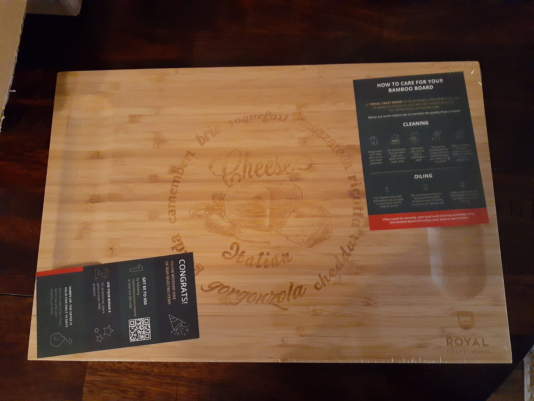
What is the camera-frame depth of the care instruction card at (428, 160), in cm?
38.5
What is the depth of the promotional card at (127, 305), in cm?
37.0
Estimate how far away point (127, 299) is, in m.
0.369
